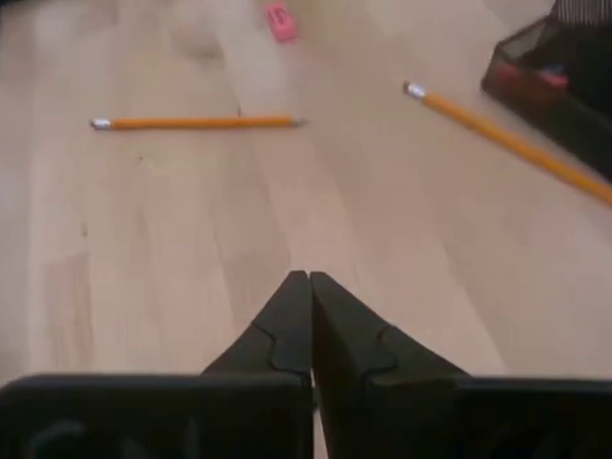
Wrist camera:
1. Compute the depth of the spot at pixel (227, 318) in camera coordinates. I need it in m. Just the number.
0.26
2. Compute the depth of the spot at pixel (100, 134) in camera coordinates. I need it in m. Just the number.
0.34
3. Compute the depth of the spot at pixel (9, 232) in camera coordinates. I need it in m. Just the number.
0.30
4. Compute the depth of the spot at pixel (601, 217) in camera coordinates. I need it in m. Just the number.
0.28
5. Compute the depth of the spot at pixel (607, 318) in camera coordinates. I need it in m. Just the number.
0.25
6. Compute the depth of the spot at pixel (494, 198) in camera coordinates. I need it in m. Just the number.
0.29
